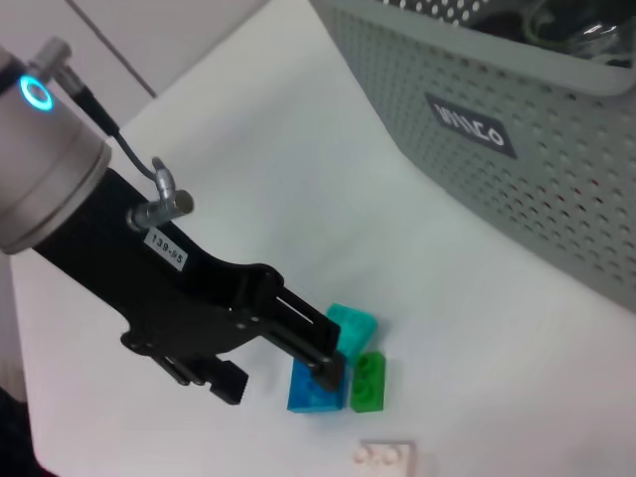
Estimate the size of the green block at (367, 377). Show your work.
Physical size ≈ 3.3 cm
Opposite edges: (366, 412), (369, 352)
Size in the image = √((369 − 366)² + (412 − 352)²) = 60 px
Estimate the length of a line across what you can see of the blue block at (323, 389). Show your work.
Physical size ≈ 3.2 cm
Opposite edges: (291, 385), (345, 393)
Size in the image = √((345 − 291)² + (393 − 385)²) = 55 px
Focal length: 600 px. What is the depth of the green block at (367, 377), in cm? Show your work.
Depth = focal length × physical size ÷ size in the image = 600 × 3.3 ÷ 60 = 33.0 cm
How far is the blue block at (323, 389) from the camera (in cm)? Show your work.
Depth = focal length × physical size ÷ size in the image = 600 × 3.2 ÷ 55 = 34.9 cm
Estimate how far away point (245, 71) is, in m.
0.65
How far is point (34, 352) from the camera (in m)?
0.53
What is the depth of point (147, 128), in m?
0.69
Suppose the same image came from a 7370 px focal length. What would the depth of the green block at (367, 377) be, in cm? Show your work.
Depth = focal length × physical size ÷ size in the image = 7370 × 3.3 ÷ 60 = 405.4 cm
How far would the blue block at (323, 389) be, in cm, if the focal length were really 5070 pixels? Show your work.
Depth = focal length × physical size ÷ size in the image = 5070 × 3.2 ÷ 55 = 295.0 cm
